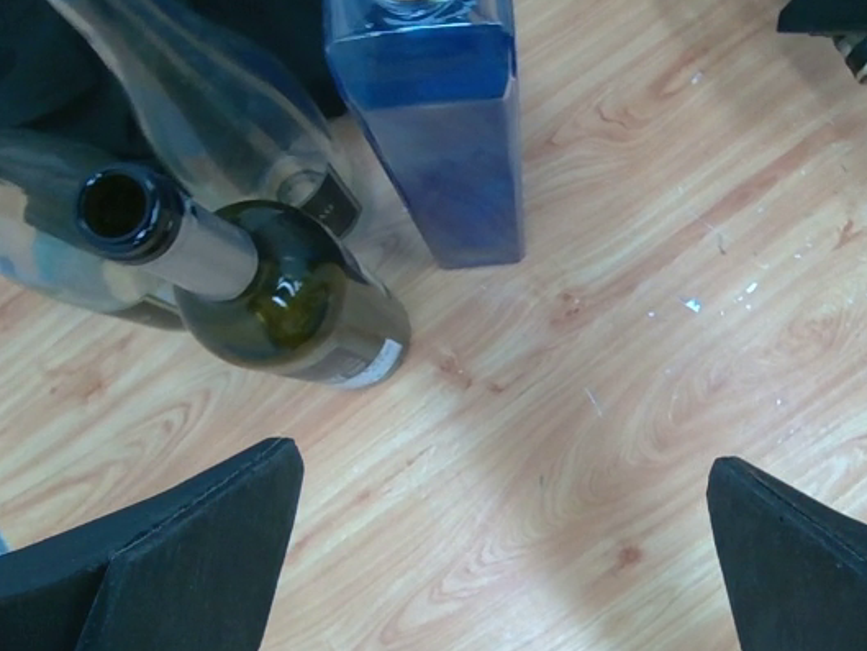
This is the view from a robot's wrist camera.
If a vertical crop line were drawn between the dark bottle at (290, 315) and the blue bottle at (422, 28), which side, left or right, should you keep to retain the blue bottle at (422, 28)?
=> right
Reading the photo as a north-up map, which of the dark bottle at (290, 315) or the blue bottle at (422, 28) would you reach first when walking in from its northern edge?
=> the blue bottle
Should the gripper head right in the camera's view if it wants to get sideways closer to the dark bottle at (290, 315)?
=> no
